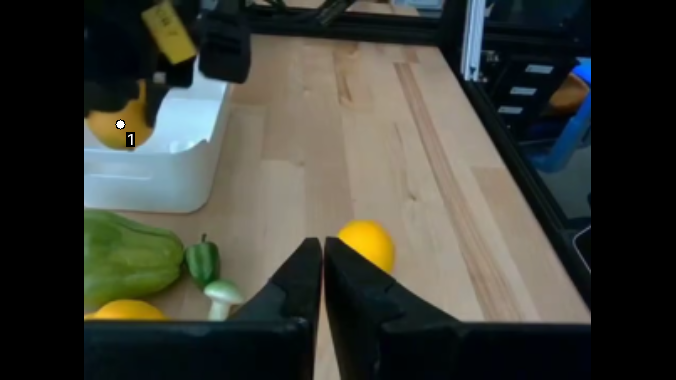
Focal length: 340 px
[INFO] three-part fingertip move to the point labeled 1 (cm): left by 14.2, up by 1.6, forward by 16.5
